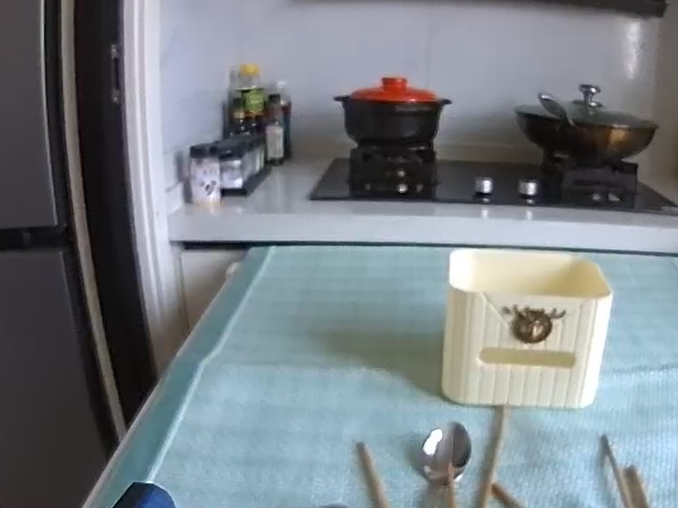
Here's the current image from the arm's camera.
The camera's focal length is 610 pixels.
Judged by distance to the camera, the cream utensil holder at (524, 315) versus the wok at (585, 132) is closer.
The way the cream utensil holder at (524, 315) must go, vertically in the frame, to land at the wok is up.
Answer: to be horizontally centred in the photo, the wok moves left.
